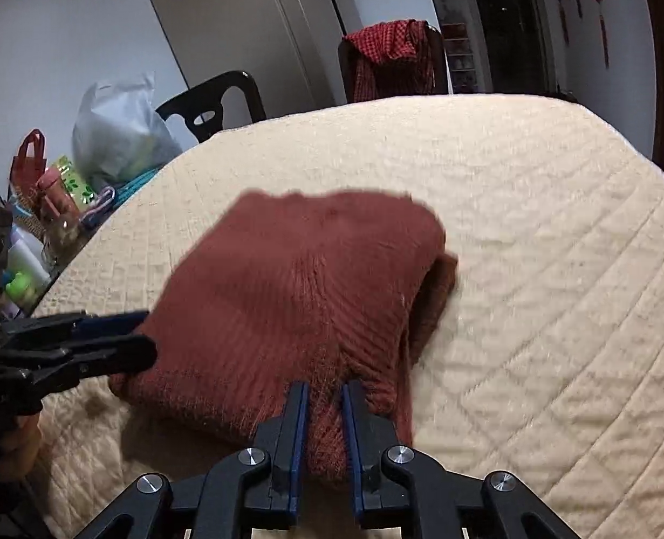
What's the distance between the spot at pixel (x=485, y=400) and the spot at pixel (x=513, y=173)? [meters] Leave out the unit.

0.233

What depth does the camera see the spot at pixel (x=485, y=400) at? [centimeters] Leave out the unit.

13.0

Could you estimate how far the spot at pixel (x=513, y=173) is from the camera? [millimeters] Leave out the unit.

273

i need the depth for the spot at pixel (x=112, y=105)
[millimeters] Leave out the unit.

745

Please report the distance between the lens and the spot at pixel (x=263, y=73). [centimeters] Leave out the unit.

112.5

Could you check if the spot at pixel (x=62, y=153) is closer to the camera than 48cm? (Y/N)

N.

